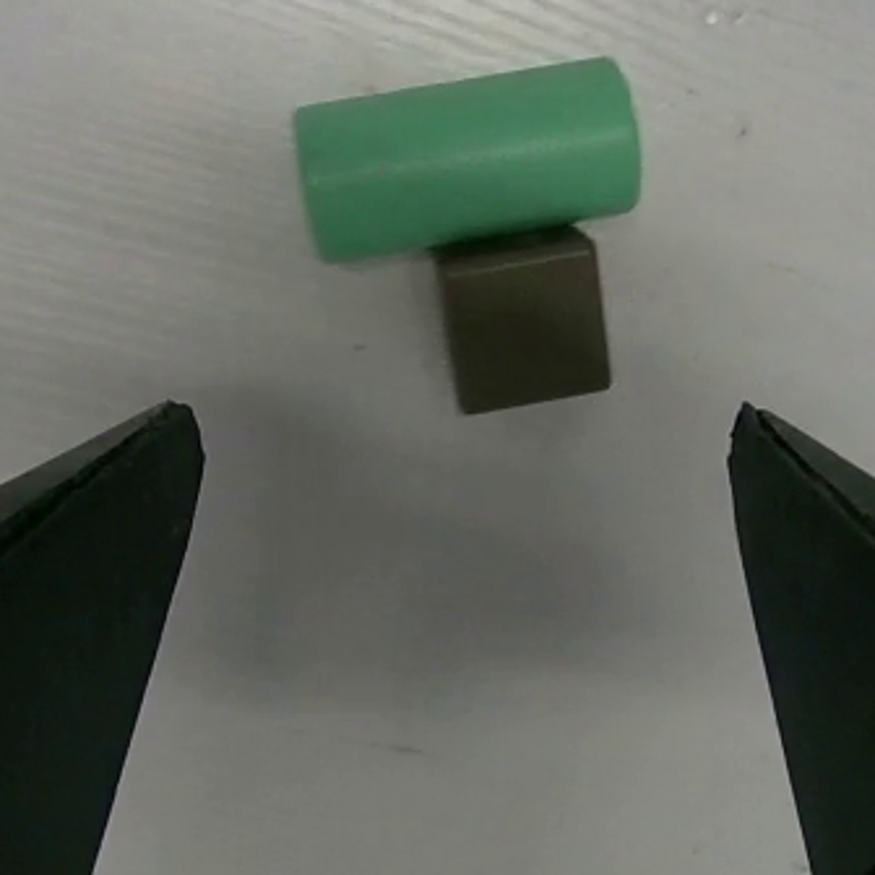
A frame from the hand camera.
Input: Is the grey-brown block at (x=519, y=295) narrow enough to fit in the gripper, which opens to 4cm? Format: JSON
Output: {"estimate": true}
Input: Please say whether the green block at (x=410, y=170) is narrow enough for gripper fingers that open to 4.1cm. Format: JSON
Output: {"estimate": true}
